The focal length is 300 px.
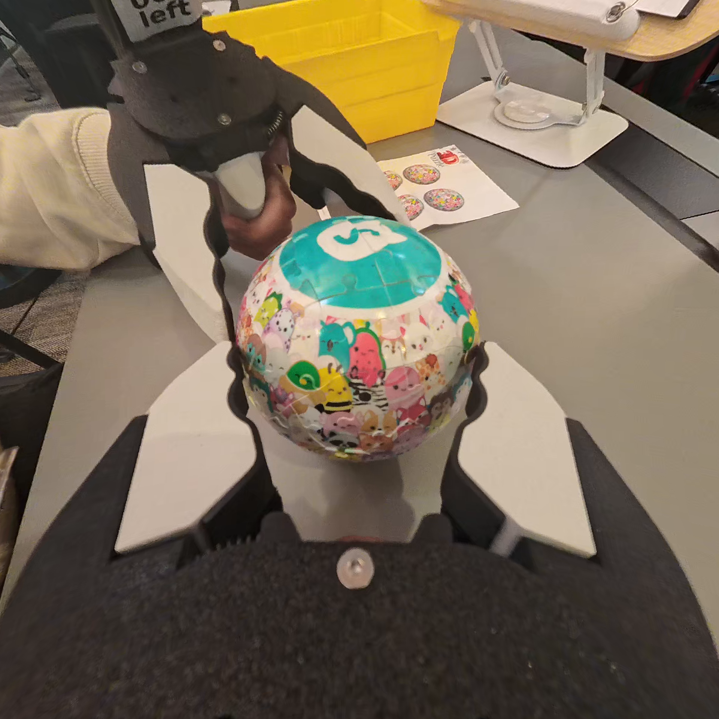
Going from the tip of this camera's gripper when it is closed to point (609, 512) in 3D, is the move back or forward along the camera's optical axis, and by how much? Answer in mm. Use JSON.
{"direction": "back", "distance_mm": 82}

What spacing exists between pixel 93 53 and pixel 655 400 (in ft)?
3.931

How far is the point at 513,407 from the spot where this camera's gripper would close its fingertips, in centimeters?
7.6

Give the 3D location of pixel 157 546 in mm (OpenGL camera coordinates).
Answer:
(-37, -35, -56)

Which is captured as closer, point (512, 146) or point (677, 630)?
point (677, 630)

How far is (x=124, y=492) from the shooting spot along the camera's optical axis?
64 millimetres

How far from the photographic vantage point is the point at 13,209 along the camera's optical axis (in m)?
0.231

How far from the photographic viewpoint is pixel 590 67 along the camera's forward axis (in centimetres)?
31.4

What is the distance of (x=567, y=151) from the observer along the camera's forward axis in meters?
0.376

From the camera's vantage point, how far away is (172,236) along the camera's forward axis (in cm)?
13.8

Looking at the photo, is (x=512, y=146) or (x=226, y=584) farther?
(x=512, y=146)

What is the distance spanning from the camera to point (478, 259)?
298 mm

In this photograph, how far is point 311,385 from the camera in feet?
0.375

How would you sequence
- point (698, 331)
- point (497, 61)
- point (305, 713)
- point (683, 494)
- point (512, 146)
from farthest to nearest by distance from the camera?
point (497, 61)
point (512, 146)
point (698, 331)
point (683, 494)
point (305, 713)

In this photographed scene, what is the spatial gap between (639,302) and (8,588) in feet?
1.618

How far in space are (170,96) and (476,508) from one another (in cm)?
21.0

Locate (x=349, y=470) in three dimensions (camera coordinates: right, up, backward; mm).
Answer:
(-7, -75, -203)

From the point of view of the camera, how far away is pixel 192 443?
7.5 centimetres

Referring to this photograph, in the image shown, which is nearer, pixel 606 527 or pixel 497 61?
pixel 606 527

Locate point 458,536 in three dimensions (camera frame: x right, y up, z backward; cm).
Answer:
(5.7, -10.2, -17.5)

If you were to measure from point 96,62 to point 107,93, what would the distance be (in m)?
0.056

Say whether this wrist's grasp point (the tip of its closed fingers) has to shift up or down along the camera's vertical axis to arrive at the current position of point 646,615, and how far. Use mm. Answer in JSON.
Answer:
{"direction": "down", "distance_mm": 50}

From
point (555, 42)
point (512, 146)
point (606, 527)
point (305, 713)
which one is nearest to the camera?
point (305, 713)

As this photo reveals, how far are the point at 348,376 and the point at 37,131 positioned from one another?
0.989 feet

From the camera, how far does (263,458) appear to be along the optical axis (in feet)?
0.238

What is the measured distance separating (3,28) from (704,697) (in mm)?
4744

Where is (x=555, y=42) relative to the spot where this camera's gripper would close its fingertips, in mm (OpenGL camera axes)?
(569, 908, -730)
